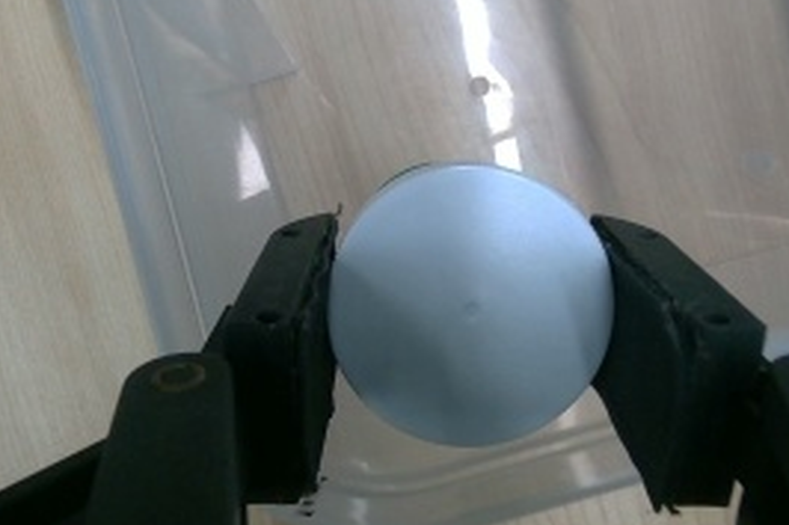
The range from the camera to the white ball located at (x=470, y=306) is three inches.
